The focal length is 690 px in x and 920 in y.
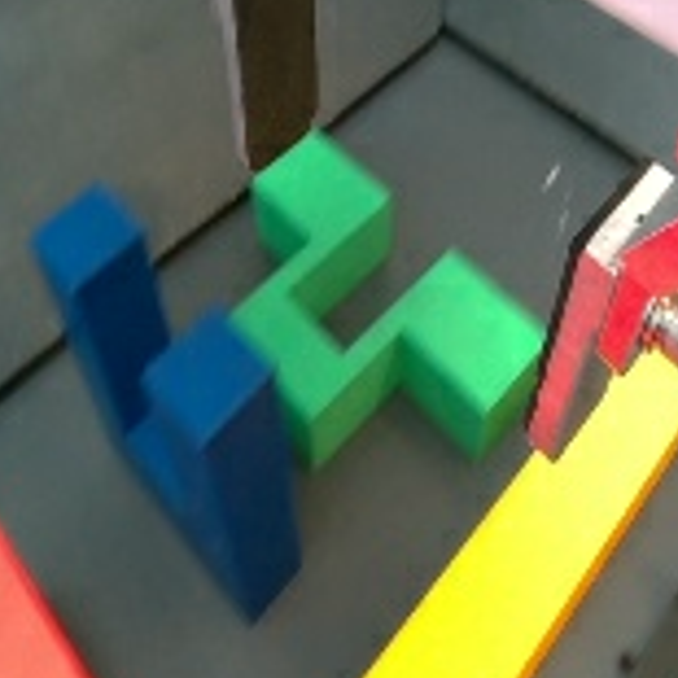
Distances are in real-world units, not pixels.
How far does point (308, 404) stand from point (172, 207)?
136 millimetres

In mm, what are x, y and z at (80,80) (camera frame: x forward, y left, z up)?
(353, 130, 97)

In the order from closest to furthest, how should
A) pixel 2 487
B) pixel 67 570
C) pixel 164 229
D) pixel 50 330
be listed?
pixel 67 570 → pixel 2 487 → pixel 50 330 → pixel 164 229

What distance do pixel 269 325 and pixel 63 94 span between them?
0.14 m

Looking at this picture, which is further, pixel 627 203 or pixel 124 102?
pixel 124 102

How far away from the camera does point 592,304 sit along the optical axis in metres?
0.11

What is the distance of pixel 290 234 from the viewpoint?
356 mm

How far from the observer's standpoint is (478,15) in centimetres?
46.1

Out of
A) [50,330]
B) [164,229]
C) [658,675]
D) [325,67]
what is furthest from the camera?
[325,67]

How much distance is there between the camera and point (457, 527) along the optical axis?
11.50 inches

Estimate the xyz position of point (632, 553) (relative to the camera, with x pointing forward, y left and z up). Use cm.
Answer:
(28.2, -12.4, -6.8)

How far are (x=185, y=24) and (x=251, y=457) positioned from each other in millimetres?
230

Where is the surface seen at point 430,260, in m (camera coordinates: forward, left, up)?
(0.373, -0.050, 0.032)

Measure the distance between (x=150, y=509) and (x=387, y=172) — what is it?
0.665 ft

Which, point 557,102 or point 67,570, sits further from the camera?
point 557,102

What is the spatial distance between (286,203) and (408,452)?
0.12 m

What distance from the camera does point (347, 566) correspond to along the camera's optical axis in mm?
285

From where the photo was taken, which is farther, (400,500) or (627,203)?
(400,500)

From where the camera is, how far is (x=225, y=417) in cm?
20.3

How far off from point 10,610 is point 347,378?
144 mm

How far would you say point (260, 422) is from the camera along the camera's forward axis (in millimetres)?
217

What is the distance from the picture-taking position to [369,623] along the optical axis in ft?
0.89

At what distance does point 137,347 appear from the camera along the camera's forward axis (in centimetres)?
26.5
